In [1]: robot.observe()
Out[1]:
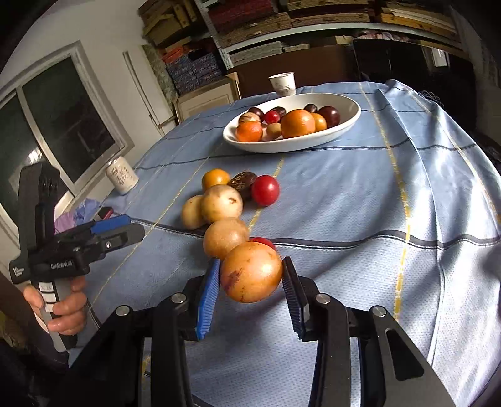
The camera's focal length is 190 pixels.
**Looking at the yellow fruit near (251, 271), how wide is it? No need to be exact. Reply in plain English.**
It measures about 40 millimetres.

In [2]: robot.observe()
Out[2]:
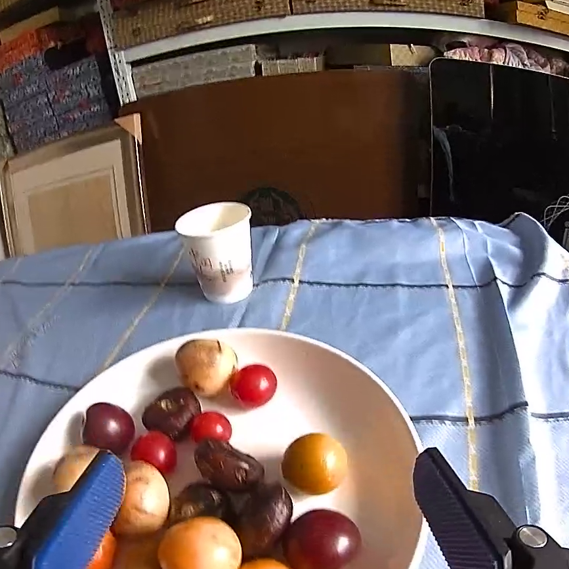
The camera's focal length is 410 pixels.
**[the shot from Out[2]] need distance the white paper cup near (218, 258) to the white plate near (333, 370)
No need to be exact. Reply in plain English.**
Roughly 161 millimetres.

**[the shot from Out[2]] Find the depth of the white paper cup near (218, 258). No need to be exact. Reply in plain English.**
367 millimetres or so.

